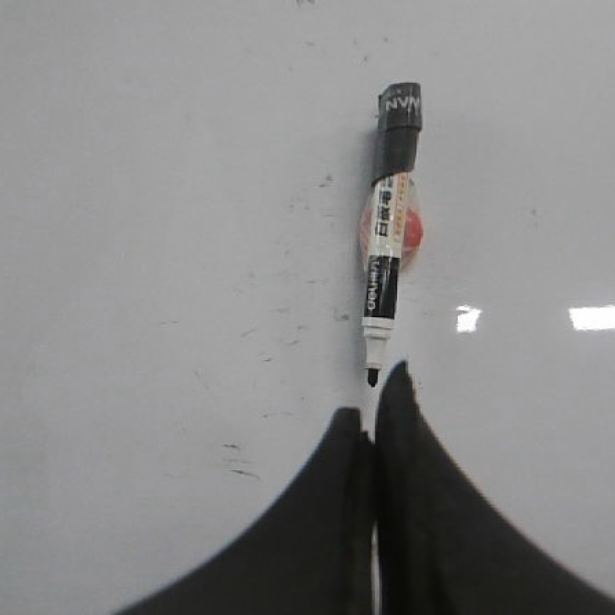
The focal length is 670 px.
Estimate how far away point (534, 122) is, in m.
0.334
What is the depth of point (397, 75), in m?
0.339
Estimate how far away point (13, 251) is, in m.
0.338
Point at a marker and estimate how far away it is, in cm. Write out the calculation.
Location: (401, 97)
Edge pixels: (375, 384), (403, 83)
Size in the image = √((403 − 375)² + (384 − 83)²) = 302 px
Physical size ≈ 13.8 cm
Depth = focal length × physical size / size in the image = 670 × 13.8 / 302 = 30.6 cm
